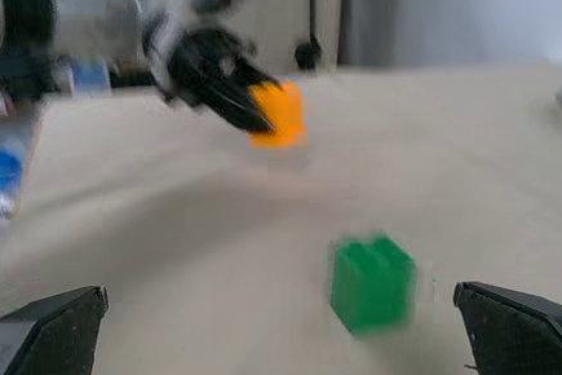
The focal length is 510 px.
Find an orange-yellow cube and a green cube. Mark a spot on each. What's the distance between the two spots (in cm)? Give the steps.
Orange-yellow cube: at (277, 111), depth ≈ 39.9 cm
Green cube: at (374, 282), depth ≈ 24.9 cm
Offset in the image plane ≈ 13.4 cm
Depth offset = 39.9 - 24.9 = 15.0 cm
Straight-line distance = √(offset in the image plane² + depth offset²) = √(13.4² + 15.0²) = 20.1 cm
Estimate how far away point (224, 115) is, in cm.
39.7
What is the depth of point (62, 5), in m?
0.365
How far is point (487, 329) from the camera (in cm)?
9.2
